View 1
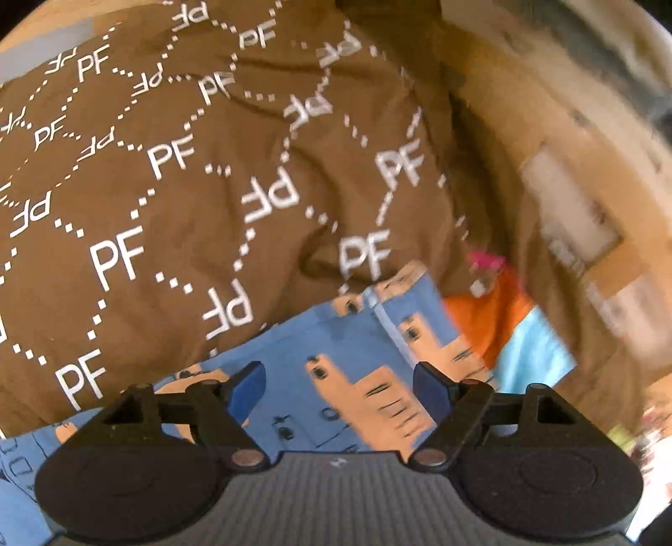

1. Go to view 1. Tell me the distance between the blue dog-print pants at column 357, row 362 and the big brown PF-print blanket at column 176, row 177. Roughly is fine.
around 15 centimetres
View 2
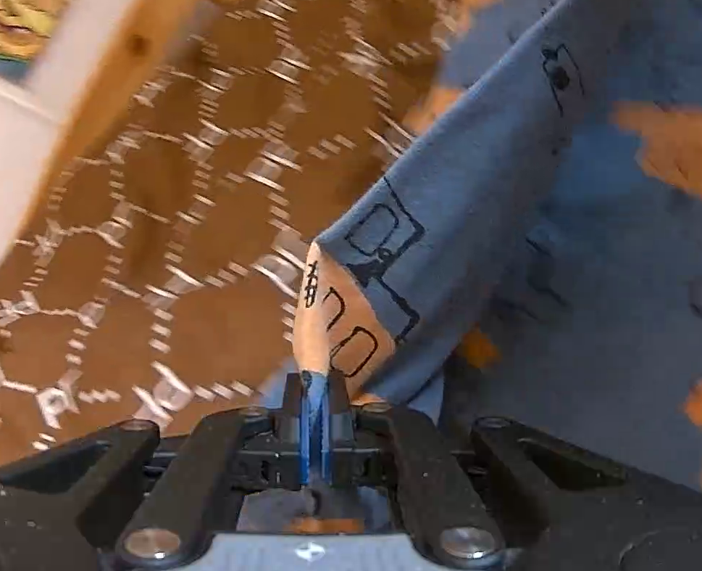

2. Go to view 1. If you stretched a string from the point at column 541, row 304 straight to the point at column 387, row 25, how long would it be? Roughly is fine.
around 27 centimetres
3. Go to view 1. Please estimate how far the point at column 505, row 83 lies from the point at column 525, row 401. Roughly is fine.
around 36 centimetres
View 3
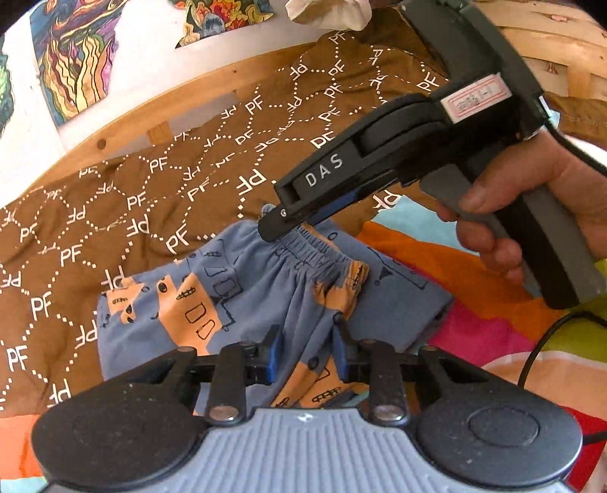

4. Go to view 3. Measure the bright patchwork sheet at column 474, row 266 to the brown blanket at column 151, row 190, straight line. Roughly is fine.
around 42 centimetres
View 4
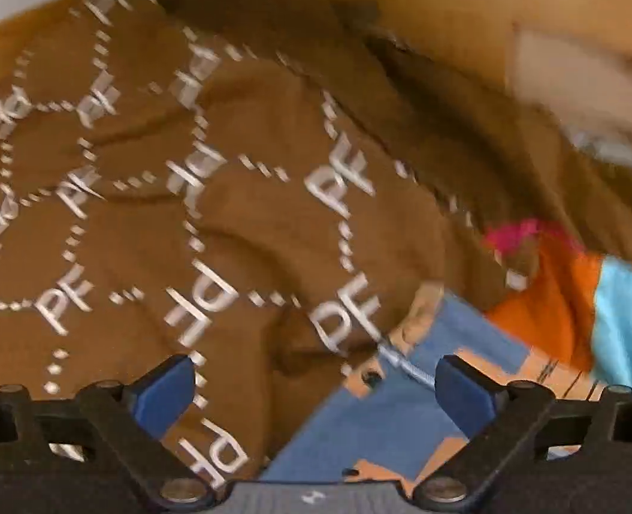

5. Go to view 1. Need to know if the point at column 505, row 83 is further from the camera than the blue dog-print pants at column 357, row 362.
yes
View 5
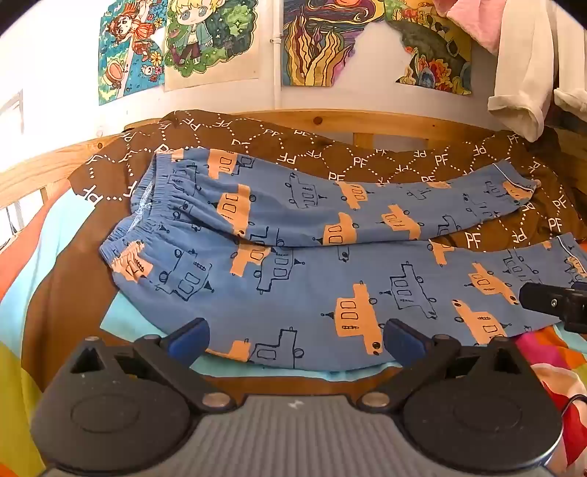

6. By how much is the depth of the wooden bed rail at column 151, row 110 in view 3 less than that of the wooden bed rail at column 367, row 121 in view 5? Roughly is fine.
16 centimetres
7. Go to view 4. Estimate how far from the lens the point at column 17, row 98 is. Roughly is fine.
around 23 centimetres
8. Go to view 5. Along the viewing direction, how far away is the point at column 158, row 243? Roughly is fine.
around 26 centimetres
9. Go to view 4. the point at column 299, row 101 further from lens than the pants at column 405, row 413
yes
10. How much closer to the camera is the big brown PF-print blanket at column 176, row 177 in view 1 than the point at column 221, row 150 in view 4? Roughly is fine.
5 centimetres
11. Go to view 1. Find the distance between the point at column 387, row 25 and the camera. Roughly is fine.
around 20 centimetres
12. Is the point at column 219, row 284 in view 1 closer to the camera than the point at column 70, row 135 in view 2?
yes
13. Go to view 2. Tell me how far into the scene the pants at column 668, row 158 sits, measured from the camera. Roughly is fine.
around 19 centimetres
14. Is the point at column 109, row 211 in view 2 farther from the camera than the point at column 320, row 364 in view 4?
yes
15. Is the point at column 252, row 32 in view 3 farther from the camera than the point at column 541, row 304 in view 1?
yes
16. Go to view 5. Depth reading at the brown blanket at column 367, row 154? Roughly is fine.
around 55 centimetres
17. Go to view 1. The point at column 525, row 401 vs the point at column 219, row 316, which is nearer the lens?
the point at column 525, row 401
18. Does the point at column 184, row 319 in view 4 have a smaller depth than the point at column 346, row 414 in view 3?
no
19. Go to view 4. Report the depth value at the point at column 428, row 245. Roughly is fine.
around 19 centimetres
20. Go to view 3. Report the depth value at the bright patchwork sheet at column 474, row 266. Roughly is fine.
around 17 centimetres
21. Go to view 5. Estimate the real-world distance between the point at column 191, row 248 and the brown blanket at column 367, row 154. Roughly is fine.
around 43 centimetres
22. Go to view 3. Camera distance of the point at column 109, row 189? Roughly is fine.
around 35 centimetres
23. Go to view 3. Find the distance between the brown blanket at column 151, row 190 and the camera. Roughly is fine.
around 37 centimetres
